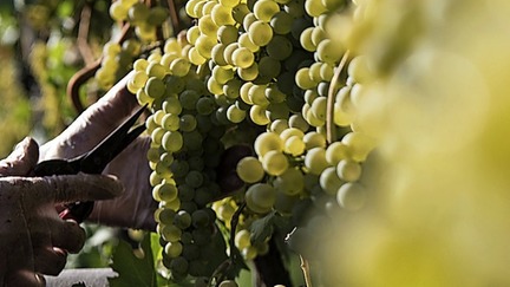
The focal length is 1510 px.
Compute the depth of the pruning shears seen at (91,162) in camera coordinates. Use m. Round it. 1.4 meters
